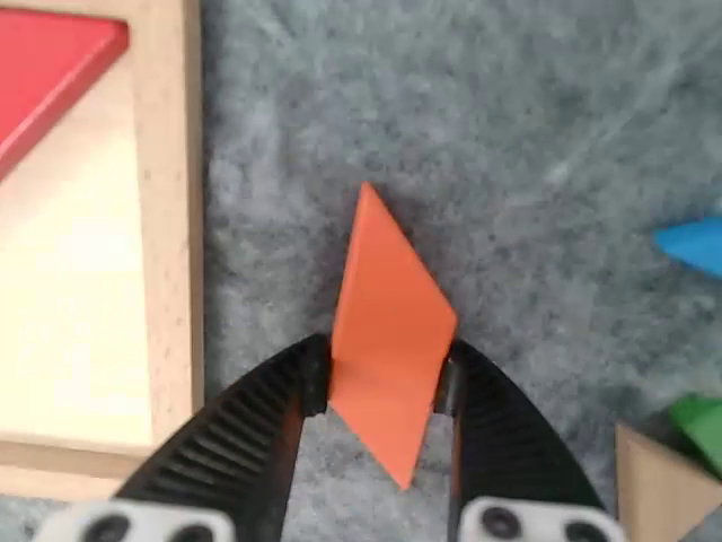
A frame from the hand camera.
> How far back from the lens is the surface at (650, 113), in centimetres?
9.8 cm
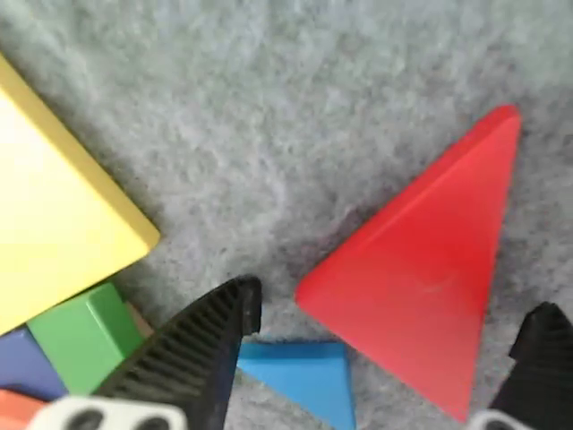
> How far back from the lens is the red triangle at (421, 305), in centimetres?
11.1 cm
